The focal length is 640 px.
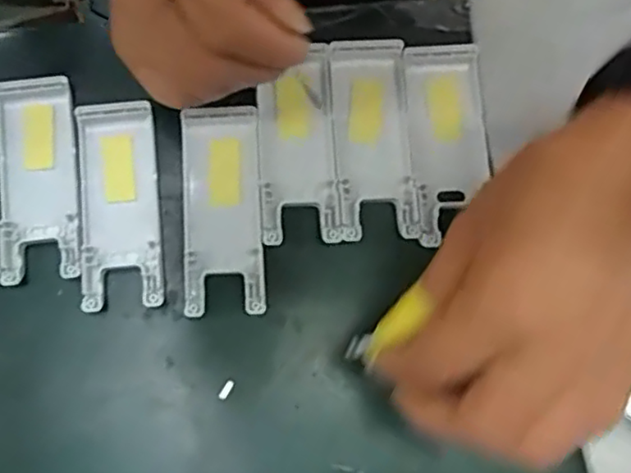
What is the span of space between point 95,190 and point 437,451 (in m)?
0.211

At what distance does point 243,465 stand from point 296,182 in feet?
0.460

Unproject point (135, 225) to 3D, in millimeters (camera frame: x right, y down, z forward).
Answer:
(-91, -5, 316)

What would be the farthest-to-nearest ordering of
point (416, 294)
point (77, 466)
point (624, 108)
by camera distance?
point (77, 466), point (416, 294), point (624, 108)

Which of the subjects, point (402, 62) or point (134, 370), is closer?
point (134, 370)

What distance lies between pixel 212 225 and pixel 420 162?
0.112 metres

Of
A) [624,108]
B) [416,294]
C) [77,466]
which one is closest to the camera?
[624,108]

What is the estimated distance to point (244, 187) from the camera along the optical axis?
0.324 m

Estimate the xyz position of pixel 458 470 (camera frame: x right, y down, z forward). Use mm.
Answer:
(65, 109, 309)

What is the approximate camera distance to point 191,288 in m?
0.306

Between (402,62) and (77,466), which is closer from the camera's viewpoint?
(77,466)

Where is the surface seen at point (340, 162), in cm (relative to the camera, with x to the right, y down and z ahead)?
(1.2, -3.8, 33.2)

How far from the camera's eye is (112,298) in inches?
12.05

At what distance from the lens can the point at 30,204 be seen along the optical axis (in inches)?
12.28

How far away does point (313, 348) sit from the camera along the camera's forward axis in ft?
1.045

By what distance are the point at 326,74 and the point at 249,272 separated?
4.38 inches

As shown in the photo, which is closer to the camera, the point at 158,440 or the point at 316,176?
the point at 158,440

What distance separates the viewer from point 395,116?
34.0 centimetres

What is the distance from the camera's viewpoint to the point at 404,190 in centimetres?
33.4

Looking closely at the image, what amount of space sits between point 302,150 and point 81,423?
17.4cm

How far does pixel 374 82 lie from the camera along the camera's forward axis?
0.339 meters

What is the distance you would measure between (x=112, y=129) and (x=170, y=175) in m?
0.040

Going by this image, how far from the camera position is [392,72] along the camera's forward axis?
34.1 centimetres
